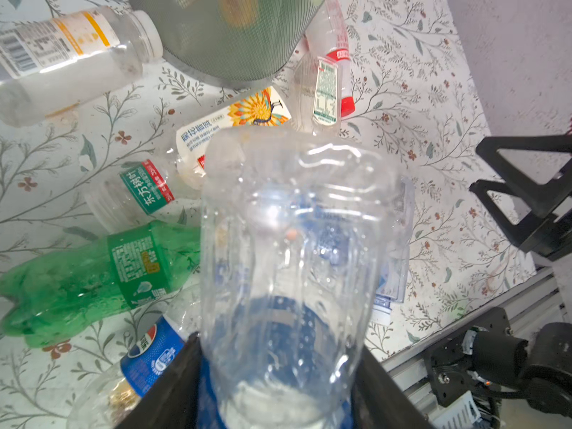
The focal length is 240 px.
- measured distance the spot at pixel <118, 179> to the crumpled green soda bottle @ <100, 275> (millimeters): 74
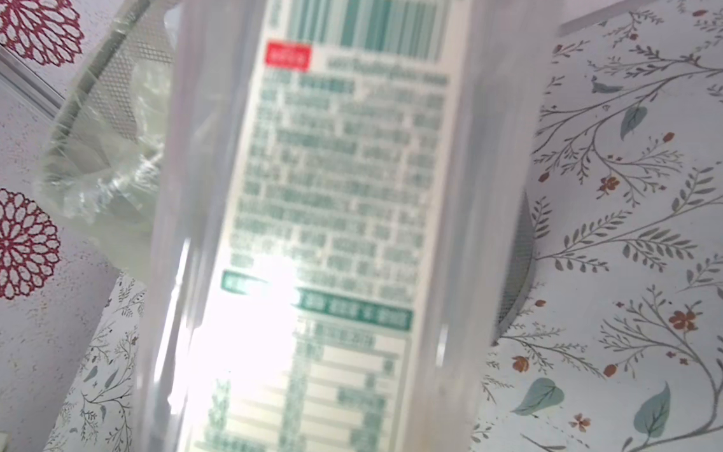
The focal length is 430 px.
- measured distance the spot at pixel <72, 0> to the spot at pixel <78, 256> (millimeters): 394
